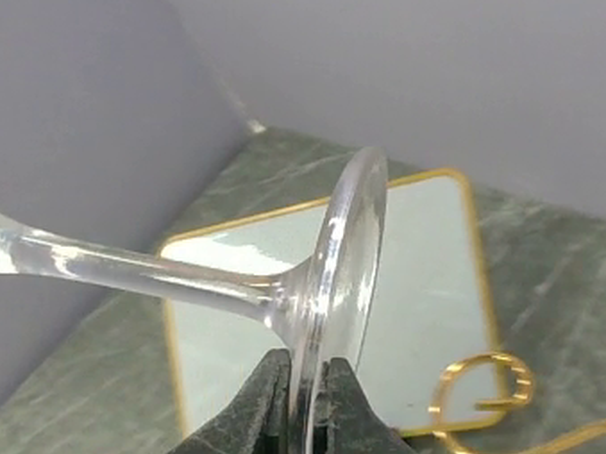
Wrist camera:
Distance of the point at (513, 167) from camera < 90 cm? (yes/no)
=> yes
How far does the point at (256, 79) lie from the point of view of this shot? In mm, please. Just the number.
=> 922
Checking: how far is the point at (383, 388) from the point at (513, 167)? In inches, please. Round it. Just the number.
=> 10
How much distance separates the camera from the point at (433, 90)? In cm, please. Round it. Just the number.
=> 69
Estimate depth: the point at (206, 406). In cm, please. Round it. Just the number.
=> 64
